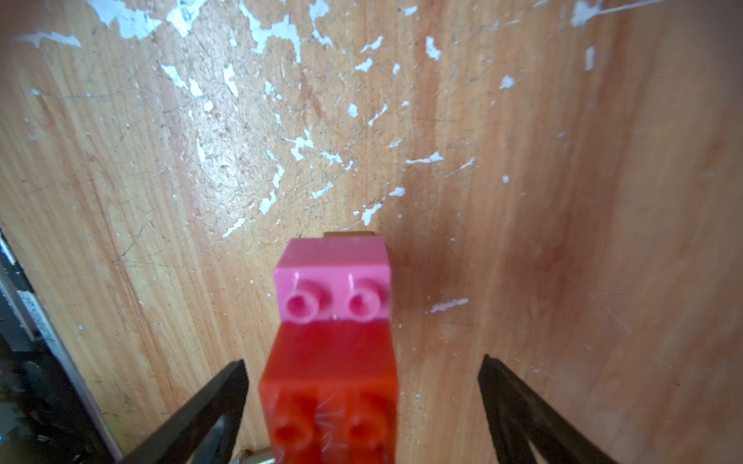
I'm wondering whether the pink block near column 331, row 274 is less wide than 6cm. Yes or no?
Yes.
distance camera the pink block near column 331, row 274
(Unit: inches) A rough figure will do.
3in.
